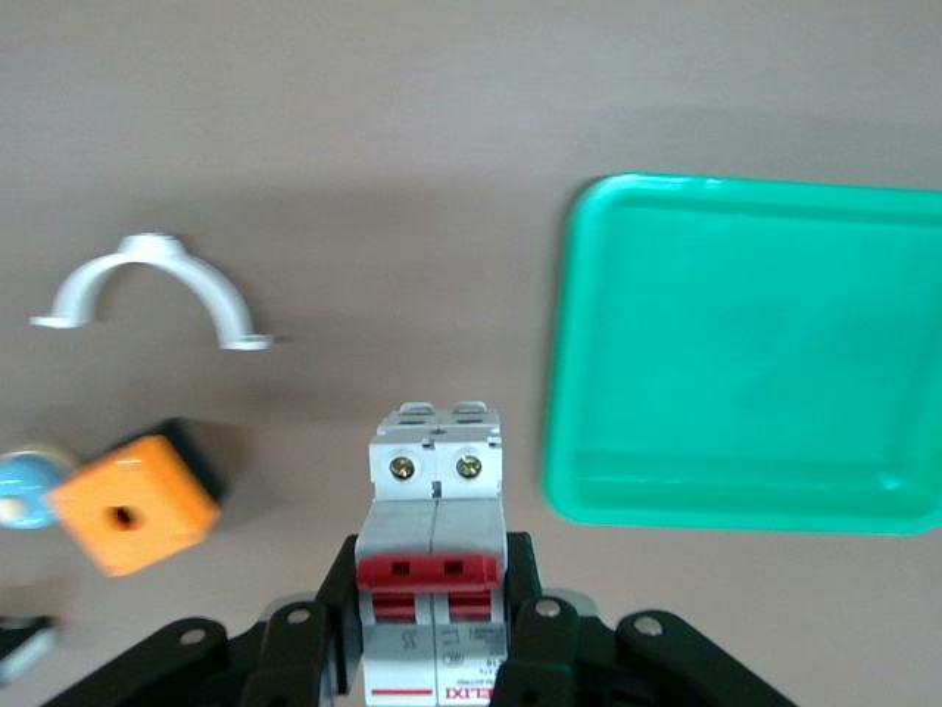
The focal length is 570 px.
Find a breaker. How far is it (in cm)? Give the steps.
Location: (433, 536)
Opposite edges: (355, 555), (507, 552)
Span in pixels = sqrt((507 - 355)^2 + (555 - 552)^2) = 152 px
True span: about 3.5 cm
Depth = focal length * true span / span in pixels = 570 * 3.5 / 152 = 13.1 cm
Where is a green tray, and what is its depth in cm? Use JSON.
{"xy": [746, 367], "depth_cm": 43.4}
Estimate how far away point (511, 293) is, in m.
0.41
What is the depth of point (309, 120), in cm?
36.9
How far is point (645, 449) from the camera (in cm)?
45.6
